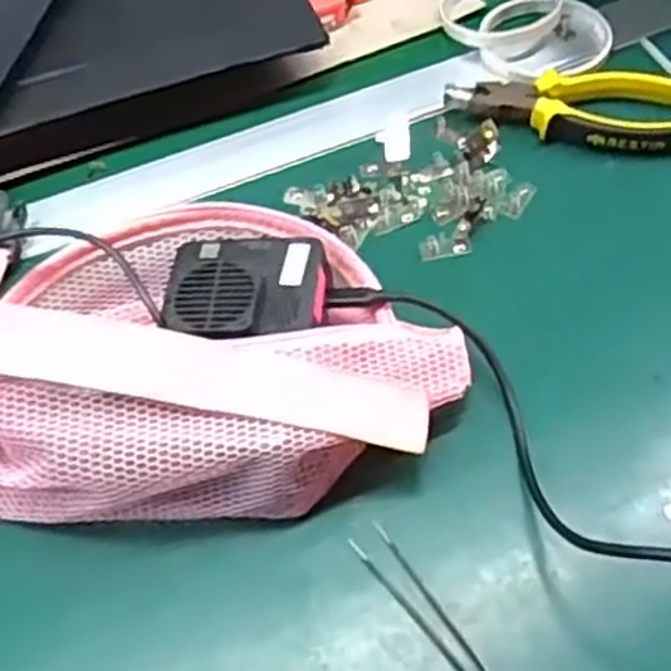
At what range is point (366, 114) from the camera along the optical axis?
0.56 metres

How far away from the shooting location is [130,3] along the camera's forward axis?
1.863 ft

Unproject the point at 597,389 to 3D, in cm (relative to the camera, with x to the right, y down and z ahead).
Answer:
(13.6, 2.8, 45.1)

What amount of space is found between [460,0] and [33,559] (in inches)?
17.58

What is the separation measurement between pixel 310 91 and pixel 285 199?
0.316 ft

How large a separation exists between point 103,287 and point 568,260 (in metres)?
0.26

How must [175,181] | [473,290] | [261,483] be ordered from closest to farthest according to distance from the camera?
[261,483]
[473,290]
[175,181]

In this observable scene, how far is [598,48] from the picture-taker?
22.44 inches

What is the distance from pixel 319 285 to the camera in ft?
1.44

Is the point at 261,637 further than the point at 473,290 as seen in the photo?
No

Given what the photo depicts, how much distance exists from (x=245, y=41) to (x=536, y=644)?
1.258ft

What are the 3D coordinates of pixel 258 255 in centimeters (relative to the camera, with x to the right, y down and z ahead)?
(-3.8, -4.0, 44.1)

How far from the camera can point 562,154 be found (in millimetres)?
525

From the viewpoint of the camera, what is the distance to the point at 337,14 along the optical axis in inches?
23.91

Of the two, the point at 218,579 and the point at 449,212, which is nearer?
the point at 218,579

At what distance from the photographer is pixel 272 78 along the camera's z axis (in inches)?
22.68

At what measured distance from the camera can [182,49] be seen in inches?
21.31

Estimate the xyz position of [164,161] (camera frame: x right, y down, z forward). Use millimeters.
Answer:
(-105, -107, 553)

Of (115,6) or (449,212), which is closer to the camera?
(449,212)

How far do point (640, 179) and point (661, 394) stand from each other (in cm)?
14.3

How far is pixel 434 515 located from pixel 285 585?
7.6 centimetres

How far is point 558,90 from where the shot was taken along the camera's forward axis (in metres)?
0.53

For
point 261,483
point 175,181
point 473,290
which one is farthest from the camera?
point 175,181
